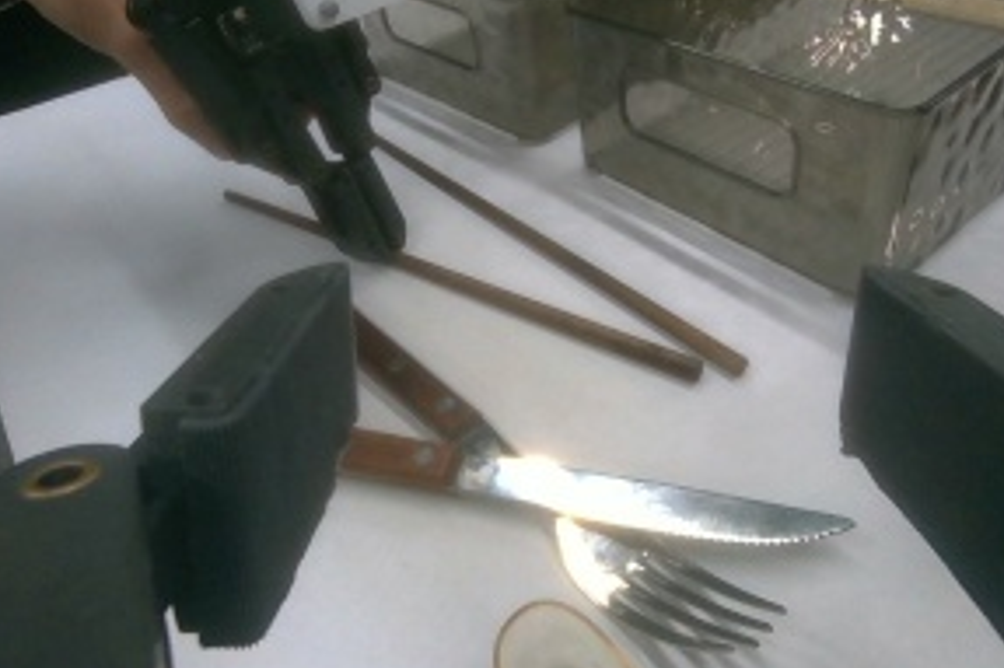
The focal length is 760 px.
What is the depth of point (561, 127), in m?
0.386
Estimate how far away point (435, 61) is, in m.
0.406
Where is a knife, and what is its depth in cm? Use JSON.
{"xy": [474, 466], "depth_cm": 22.3}
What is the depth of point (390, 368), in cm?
25.5
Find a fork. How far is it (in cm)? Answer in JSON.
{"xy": [659, 592], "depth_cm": 19.3}
